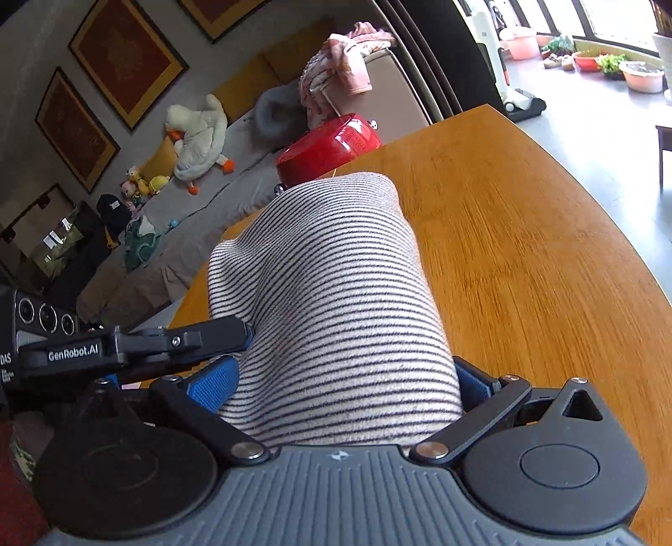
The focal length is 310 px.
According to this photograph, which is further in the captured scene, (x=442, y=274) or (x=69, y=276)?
(x=69, y=276)

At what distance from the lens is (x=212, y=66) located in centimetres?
141.1

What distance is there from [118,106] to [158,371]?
2402mm

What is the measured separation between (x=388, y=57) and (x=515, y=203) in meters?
0.755

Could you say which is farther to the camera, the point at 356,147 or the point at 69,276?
the point at 69,276

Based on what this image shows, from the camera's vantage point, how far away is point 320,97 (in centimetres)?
83.6

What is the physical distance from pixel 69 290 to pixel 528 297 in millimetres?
2854

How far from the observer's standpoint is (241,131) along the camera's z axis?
4.855 feet

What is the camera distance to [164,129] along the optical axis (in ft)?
5.581

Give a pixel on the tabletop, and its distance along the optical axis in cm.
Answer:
(525, 252), 17.5 cm

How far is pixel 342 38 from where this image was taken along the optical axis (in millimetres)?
704

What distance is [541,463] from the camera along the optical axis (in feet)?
0.151

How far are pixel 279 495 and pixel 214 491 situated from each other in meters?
0.013

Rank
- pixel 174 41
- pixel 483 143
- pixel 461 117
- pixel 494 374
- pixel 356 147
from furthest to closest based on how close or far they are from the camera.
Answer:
pixel 174 41, pixel 356 147, pixel 461 117, pixel 483 143, pixel 494 374

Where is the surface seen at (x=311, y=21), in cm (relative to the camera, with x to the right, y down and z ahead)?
(-14.6, -138.8, 121.3)

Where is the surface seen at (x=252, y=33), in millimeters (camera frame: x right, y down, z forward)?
(-480, -1390, 1270)

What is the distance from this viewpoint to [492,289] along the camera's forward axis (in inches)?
6.80

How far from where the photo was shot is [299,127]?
1348 mm
